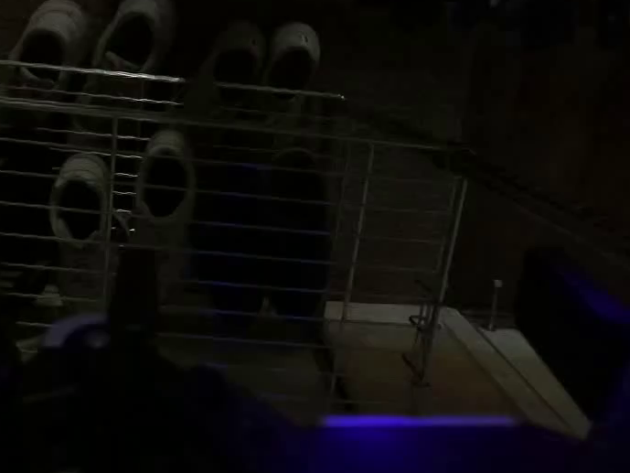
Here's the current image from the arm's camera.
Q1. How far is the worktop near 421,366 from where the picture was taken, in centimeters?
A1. About 76.9 cm from the camera.

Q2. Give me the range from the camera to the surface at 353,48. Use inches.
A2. It's about 47.7 in away.

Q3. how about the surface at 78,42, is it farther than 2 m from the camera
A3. No.

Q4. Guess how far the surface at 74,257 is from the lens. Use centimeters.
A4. Roughly 100.2 cm.

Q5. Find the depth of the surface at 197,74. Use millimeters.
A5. 1129 mm, roughly.

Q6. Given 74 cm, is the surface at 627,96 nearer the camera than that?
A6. No.

